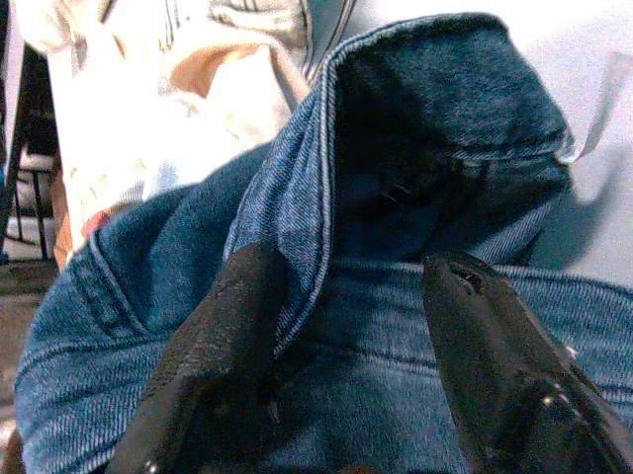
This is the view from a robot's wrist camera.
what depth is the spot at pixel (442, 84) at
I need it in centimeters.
Approx. 9.7 cm.
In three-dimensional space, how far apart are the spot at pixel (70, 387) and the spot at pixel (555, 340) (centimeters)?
Approx. 11.2 cm.
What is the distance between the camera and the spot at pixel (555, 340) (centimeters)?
Approx. 6.7 cm.
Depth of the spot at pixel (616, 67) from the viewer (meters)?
Approx. 0.107 m.
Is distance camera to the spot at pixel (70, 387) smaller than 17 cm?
Yes.
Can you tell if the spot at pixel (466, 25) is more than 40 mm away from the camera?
Yes.
